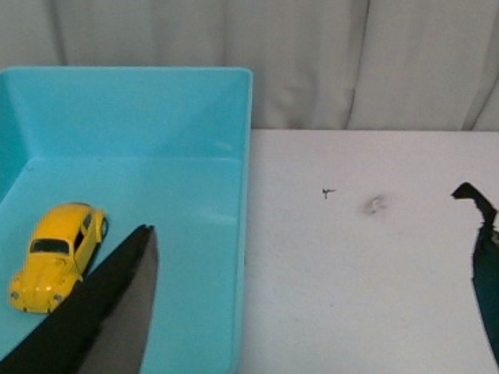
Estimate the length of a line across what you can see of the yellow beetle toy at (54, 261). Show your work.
Real size ~ 9.0 cm
Opposite edges: (30, 312), (84, 203)
Size in pixels = sqrt((84 - 30)**2 + (312 - 203)**2) = 122 px
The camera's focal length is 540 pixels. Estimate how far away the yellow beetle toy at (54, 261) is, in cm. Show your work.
Distance = focal length * real size / size in pixels = 540 * 9.0 / 122 = 39.8 cm
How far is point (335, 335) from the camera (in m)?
0.387
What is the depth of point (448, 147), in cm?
58.9
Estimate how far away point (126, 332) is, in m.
0.088
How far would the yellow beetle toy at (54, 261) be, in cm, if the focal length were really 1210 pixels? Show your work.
Distance = focal length * real size / size in pixels = 1210 * 9.0 / 122 = 89.3 cm
